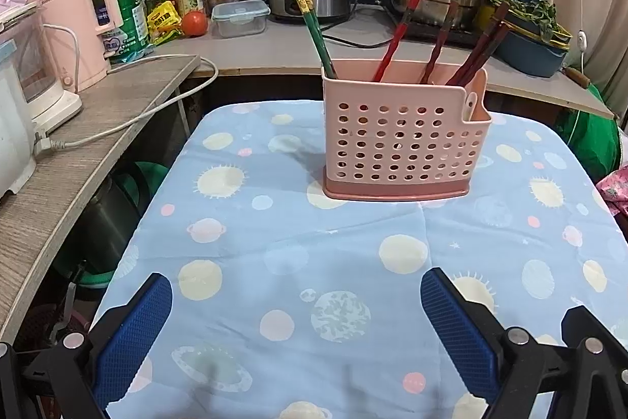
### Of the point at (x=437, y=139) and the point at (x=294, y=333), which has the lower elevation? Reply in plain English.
The point at (x=294, y=333) is lower.

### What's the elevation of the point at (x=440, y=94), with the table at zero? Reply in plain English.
Its height is 136 mm.

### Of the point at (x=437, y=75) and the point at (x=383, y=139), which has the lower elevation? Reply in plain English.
It's the point at (x=383, y=139).

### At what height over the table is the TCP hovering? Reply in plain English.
The tips are 147 mm up.

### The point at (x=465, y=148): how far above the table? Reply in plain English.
Its height is 69 mm.

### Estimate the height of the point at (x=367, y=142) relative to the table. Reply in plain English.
It's 78 mm up.

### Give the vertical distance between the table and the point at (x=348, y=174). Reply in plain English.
Its height is 34 mm.

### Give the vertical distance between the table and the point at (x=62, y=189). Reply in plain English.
It's 71 mm up.

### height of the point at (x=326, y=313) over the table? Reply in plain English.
It's 0 mm up.

